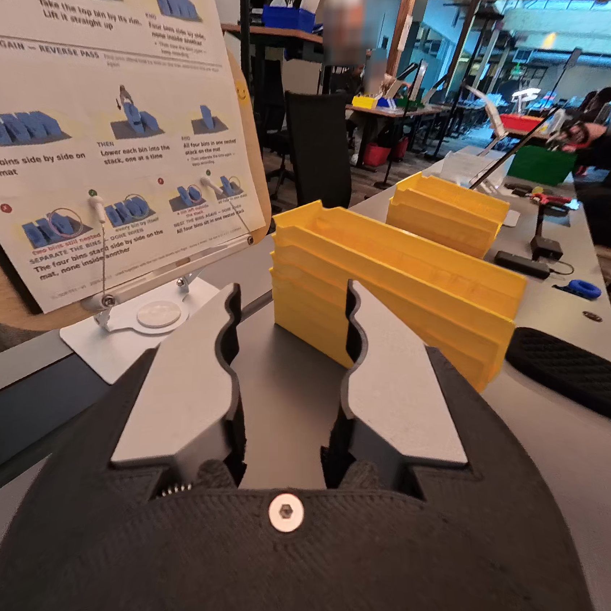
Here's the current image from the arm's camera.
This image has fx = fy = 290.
the spot at (389,153) or the spot at (62,107) farther away	the spot at (389,153)
the spot at (50,35) depth	22.0 cm
nearer of the spot at (491,160) and the spot at (135,147)	the spot at (135,147)
the spot at (389,153)–the spot at (135,147) distance	495.5 cm
more remote of the spot at (537,285) and the spot at (569,525)	the spot at (537,285)
distance from the spot at (569,525) to the spot at (537,285)	56.4 cm
